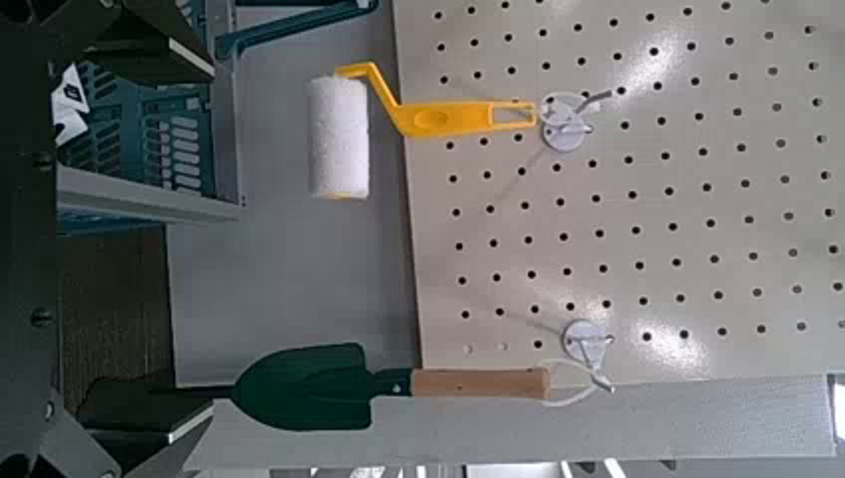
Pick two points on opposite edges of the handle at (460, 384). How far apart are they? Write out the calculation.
Actual size ≈ 8.7 cm
Edge pixels: (411, 384), (549, 384)
Size in pixels = 549 - 411 = 138 px
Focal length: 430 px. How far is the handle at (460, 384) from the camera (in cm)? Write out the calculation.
Depth = focal length · actual size / size in pixels = 430 · 8.7 / 138 = 27.1 cm
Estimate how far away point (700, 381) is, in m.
0.367
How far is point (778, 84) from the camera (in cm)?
33.9
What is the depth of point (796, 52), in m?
0.338
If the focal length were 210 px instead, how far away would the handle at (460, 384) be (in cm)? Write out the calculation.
Depth = focal length · actual size / size in pixels = 210 · 8.7 / 138 = 13.2 cm
